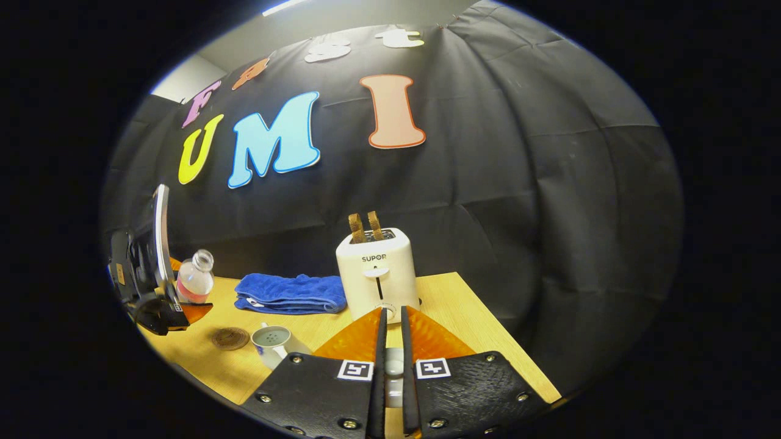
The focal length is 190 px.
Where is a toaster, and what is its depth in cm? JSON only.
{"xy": [375, 261], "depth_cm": 27.7}
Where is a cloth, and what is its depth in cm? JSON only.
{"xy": [272, 294], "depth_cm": 37.5}
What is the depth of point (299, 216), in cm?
49.2
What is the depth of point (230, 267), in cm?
50.5
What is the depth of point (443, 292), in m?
0.39
